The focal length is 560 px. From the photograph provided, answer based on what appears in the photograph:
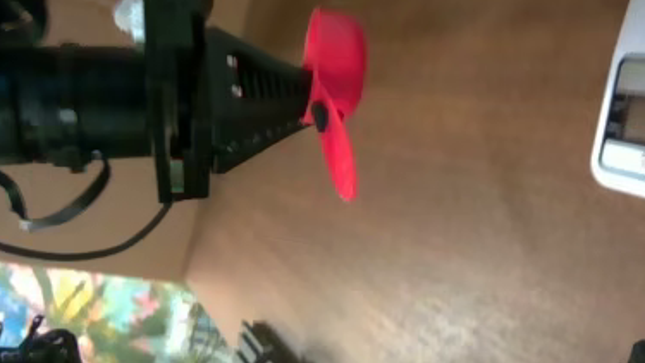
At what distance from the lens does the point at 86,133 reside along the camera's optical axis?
262 millimetres

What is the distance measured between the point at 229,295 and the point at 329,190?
270mm

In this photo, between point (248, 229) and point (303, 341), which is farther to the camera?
point (248, 229)

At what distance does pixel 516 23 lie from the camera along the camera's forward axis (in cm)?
35.7

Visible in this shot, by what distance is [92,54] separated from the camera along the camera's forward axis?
266 mm

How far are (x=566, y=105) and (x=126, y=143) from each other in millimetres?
237

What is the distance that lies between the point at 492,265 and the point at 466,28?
17.7cm

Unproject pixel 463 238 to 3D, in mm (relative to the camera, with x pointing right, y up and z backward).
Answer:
(94, -38, -367)

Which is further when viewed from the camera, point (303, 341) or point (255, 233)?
point (255, 233)

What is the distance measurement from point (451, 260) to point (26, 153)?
0.843 ft

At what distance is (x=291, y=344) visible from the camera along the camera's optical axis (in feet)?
1.836

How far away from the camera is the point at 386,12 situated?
51.5 cm

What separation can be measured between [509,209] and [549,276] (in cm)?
5.0

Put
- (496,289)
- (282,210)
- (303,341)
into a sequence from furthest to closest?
(282,210) > (303,341) > (496,289)

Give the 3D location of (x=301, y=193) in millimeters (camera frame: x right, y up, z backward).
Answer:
(-21, -13, -603)

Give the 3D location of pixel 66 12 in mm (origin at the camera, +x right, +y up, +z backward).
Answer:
(-376, 249, -835)

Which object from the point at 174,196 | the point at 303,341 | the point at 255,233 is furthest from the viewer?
the point at 255,233

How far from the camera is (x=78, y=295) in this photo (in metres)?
2.318

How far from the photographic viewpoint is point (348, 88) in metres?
0.285

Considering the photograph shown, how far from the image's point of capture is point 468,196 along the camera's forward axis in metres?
0.369

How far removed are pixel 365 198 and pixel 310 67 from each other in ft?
0.685

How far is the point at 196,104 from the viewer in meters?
0.268
